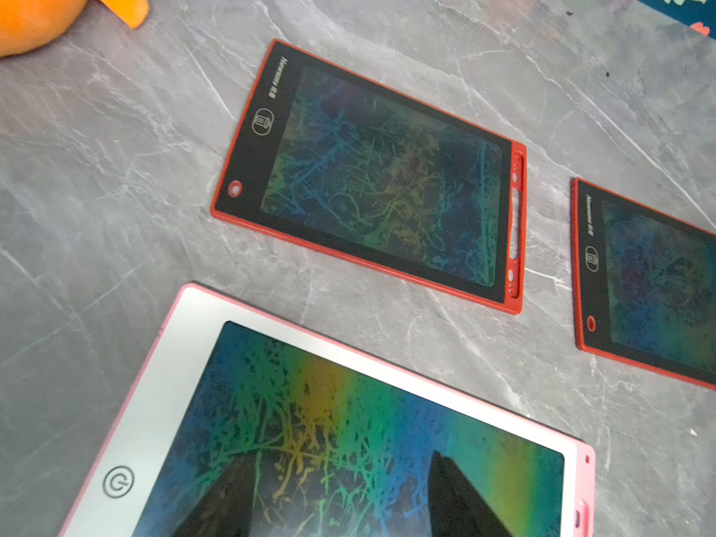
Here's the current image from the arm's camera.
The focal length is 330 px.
Is the red tablet seen at <358, 174> left or right of the gripper, and by how much?
Answer:
0.3cm right.
Is the printed circular button symbol seen at <117, 483> left or right of the gripper, and by how much?
Answer:
11.2cm left.
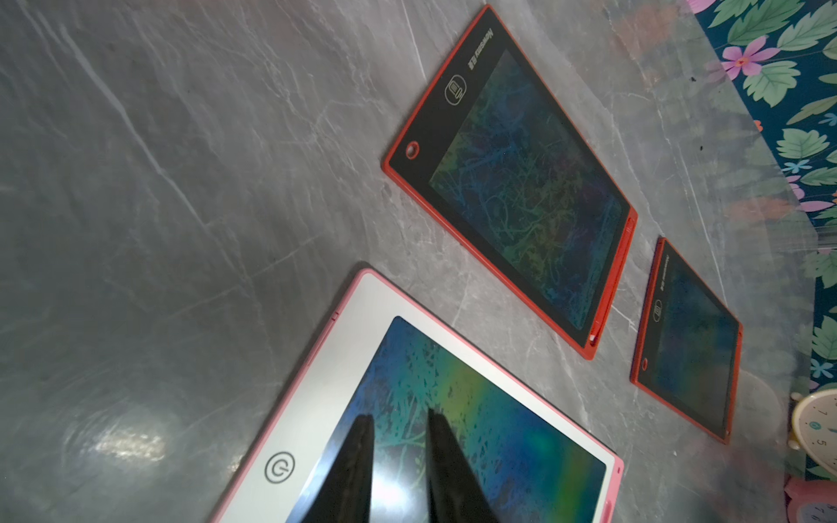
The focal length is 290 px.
Is the printed circular button symbol seen at <280, 463> left or right of the gripper, and by how much?
Answer:
6.0cm left.
Is the red tablet seen at <489, 157> left or right of the gripper, and by how much?
Answer:
5.4cm right.
